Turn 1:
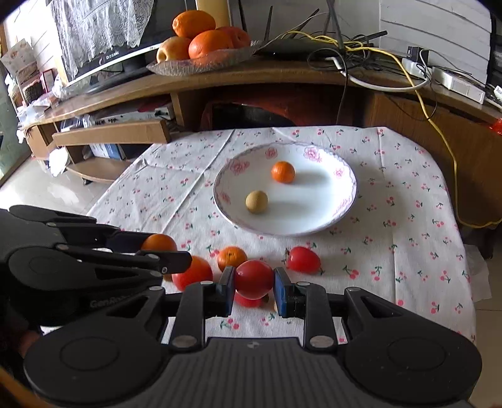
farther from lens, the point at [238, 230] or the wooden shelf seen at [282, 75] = The wooden shelf seen at [282, 75].
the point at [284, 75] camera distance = 350 millimetres.
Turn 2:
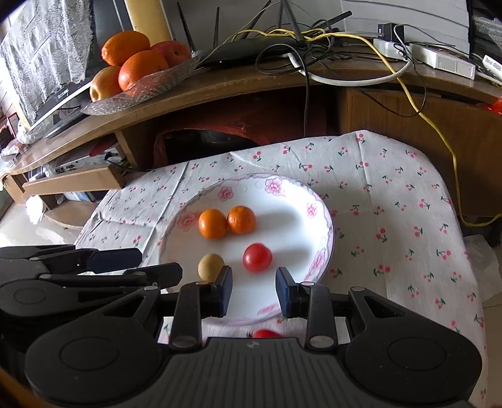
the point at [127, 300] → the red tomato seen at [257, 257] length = 152 millimetres.
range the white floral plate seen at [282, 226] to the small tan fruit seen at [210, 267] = 92 millimetres.
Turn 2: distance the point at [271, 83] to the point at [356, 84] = 115 millimetres.
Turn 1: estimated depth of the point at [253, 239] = 279 millimetres.
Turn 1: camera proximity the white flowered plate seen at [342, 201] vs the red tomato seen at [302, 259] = The red tomato.
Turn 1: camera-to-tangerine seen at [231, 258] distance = 236 millimetres.
